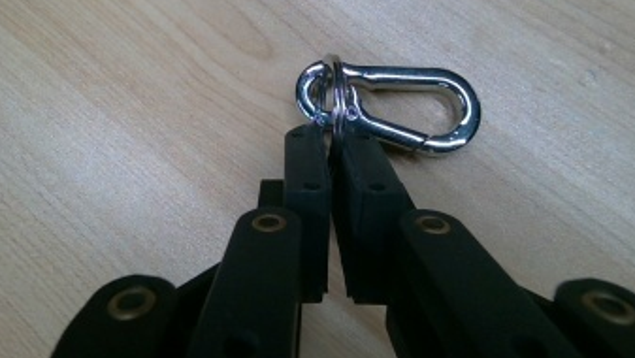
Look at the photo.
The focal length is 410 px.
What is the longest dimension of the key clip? 48 mm
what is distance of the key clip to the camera 98 mm
